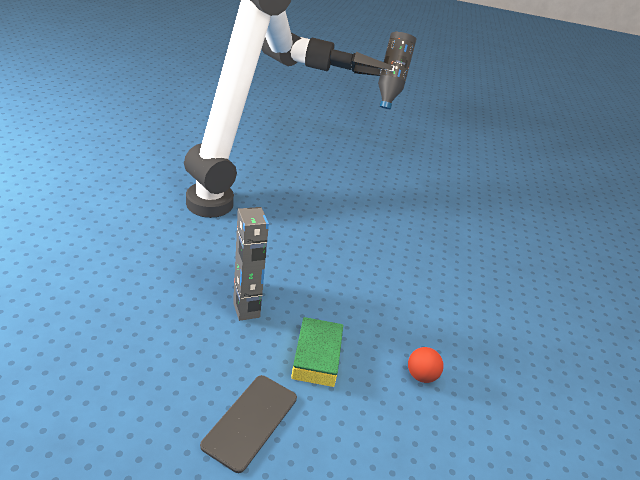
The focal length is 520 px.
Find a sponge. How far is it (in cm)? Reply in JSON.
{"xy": [318, 352], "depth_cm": 83.1}
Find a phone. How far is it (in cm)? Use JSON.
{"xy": [248, 424], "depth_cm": 74.3}
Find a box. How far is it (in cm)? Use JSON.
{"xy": [250, 262], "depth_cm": 83.6}
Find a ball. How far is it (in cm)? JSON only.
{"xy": [425, 364], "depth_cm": 82.2}
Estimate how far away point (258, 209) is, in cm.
82.5
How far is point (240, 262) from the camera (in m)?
0.844
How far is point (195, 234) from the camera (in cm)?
108.6
